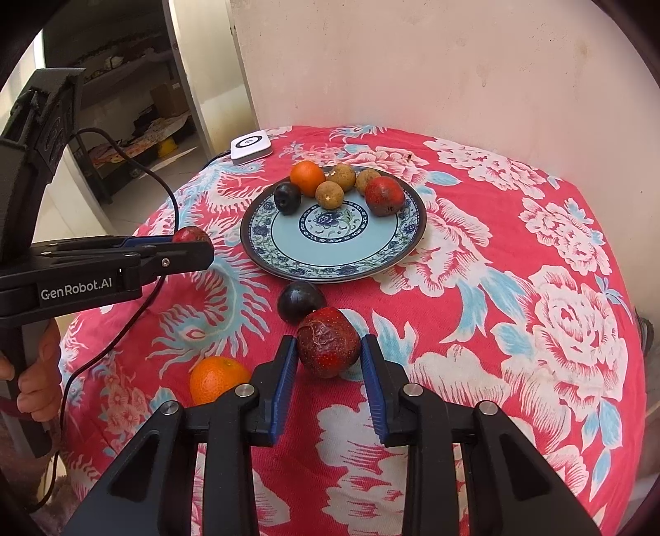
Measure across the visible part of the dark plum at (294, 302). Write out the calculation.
Real span: about 2.7 cm
Edge pixels: (278, 313), (317, 288)
Span in pixels = sqrt((317 - 278)^2 + (313 - 288)^2) = 46 px
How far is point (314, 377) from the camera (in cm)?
13.0
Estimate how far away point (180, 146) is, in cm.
222.8
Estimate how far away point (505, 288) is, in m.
0.15
